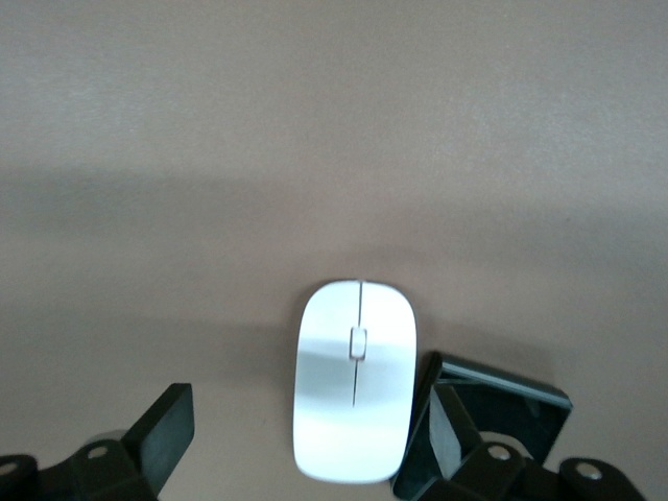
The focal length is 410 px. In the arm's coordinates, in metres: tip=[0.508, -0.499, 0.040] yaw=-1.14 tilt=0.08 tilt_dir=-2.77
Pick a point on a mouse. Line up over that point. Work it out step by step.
Mouse: at (354, 395)
Spot straight below the gripper: (315, 377)
Gap right in the image ~ 0.018 m
Gap up in the image ~ -0.008 m
Image right, in the arm's axes = (cos(yaw), sin(yaw)) = (cos(-1.14), sin(-1.14)) = (0.418, -0.909)
Image up, in the arm's axes = (-sin(yaw), cos(yaw)) = (0.909, 0.418)
Move = gap right * image right + gap up * image up = 0.018 * (0.418, -0.909) + (-0.008) * (0.909, 0.418) = (0.000, -0.020) m
Goal = tip + move = (0.508, -0.499) + (0.000, -0.020) = (0.508, -0.519) m
Distance to move = sqrt(0.000**2 + (-0.020)**2) = 0.02000 m
Lined up already (within 0.02 m)? 0.02000 >= 0.02, so no
